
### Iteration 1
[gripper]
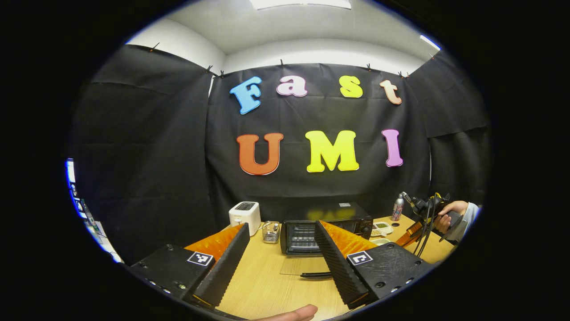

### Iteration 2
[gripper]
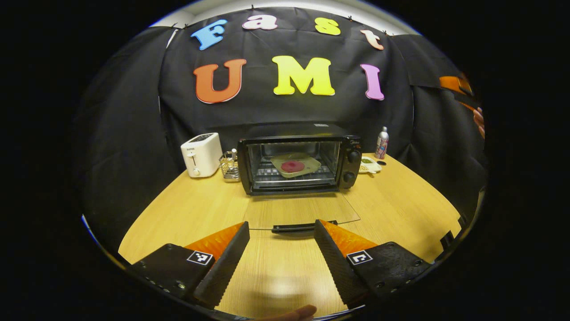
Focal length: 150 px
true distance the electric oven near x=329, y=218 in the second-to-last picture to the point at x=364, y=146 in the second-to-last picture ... 62.0 cm
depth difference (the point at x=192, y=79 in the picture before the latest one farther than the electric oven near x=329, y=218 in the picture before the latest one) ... 29.6 cm
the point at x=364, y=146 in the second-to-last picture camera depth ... 80.9 cm
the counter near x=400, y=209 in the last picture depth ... 28.3 cm
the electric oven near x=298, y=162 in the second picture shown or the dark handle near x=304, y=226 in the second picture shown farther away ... the electric oven
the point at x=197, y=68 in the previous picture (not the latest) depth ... 74.6 cm
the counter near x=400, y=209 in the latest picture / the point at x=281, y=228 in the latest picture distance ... 34.2 cm
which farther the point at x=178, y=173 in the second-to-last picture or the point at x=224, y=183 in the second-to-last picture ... the point at x=224, y=183 in the second-to-last picture
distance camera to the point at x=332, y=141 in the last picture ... 33.3 cm
